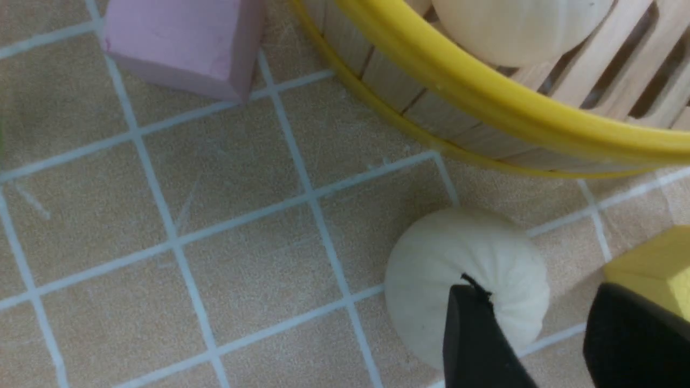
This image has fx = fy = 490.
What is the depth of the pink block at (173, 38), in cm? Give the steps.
Actual size ≈ 4.5 cm
Edges: (103, 27), (257, 52)
Size in pixels = √((257 − 103)² + (52 − 27)²) = 156 px
Depth = focal length × actual size ÷ size in pixels = 490 × 4.5 ÷ 156 = 14.1 cm
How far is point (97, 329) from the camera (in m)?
0.16
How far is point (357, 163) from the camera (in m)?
0.17
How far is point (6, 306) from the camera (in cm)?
15.5
